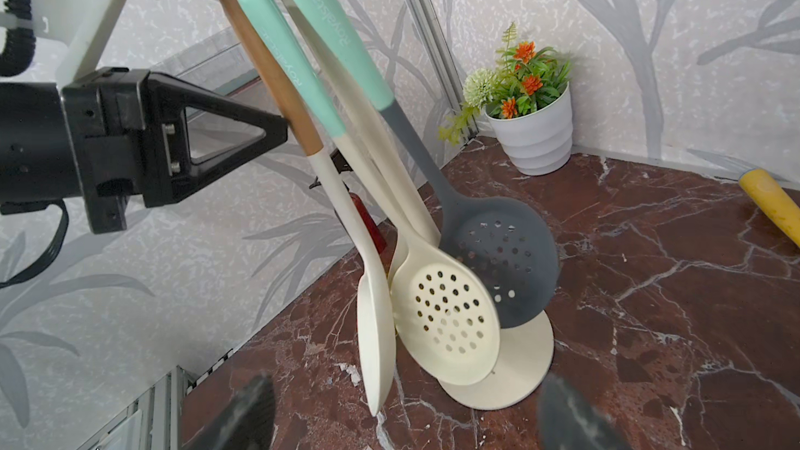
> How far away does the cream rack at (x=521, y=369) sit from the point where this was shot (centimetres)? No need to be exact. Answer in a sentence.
It's 38 centimetres away.
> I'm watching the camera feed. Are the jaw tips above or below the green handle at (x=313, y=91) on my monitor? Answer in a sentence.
The jaw tips appear below the green handle at (x=313, y=91) in the frame.
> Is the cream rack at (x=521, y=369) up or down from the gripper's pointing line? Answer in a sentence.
It's down in the gripper's frame.
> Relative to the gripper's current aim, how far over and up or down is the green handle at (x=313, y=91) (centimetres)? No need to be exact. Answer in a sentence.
It needs 6 centimetres left and 3 centimetres up.
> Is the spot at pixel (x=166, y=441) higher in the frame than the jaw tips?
No.
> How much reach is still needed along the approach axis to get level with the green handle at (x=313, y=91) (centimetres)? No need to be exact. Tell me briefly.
About 16 centimetres, forward only.
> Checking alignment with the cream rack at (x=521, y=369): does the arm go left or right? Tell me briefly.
Right.
